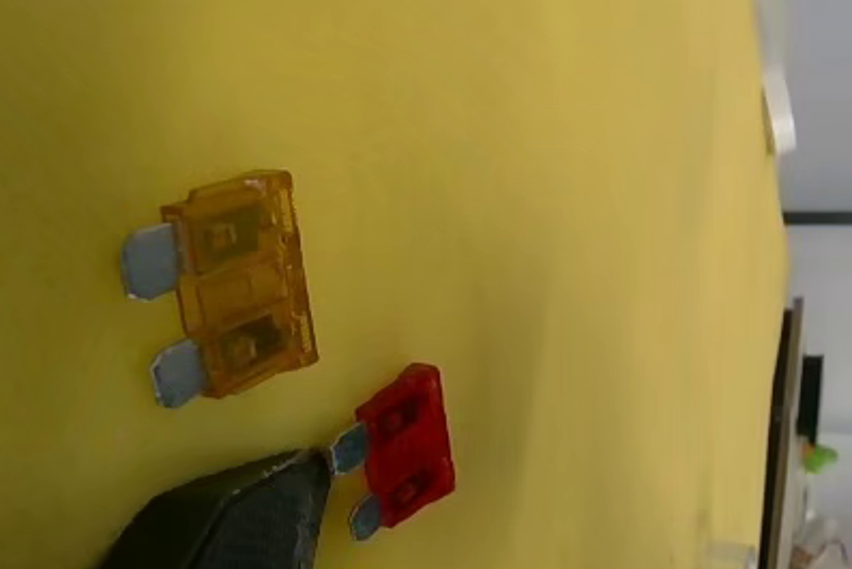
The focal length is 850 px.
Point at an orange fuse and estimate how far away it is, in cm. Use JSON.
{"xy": [228, 288], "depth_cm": 8.1}
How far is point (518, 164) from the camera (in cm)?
15.3
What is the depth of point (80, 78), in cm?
6.9
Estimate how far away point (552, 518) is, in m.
0.175
